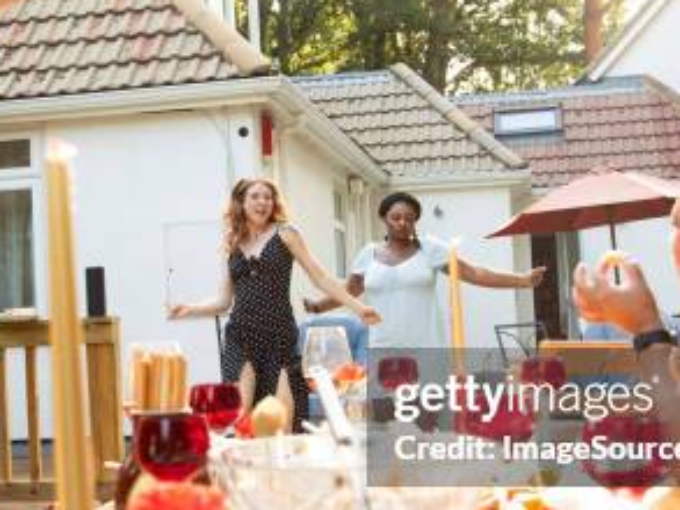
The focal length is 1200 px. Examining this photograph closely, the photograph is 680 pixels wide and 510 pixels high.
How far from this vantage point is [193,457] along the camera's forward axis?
1.61 m

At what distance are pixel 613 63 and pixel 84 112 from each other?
45.0 ft

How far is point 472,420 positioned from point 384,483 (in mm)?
348

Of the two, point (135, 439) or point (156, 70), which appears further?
point (156, 70)

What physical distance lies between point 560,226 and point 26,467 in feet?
17.0

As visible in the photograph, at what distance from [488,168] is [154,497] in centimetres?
1621

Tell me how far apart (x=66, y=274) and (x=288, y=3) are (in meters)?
24.6

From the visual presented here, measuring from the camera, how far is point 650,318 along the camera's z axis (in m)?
2.65

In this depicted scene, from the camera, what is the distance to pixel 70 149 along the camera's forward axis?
2.35 feet

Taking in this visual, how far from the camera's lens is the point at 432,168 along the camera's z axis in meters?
17.3

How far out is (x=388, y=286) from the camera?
7312mm

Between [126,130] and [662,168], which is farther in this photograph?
[662,168]

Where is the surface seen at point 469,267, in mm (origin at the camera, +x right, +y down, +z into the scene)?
(728, 72, 6840)

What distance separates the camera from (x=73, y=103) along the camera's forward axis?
9.42m

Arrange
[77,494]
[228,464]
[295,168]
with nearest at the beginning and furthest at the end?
1. [77,494]
2. [228,464]
3. [295,168]

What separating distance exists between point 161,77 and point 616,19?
20.7 meters

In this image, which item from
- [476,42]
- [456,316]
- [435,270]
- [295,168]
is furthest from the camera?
[476,42]

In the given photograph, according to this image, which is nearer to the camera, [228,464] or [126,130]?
[228,464]

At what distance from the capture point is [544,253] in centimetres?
1974

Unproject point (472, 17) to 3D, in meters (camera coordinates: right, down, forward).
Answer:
(2.72, -4.93, 25.14)

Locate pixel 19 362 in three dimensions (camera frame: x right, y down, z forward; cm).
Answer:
(-271, 92, 997)

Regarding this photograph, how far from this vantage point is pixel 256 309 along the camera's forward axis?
644 cm

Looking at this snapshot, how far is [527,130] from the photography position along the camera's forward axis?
65.3 ft
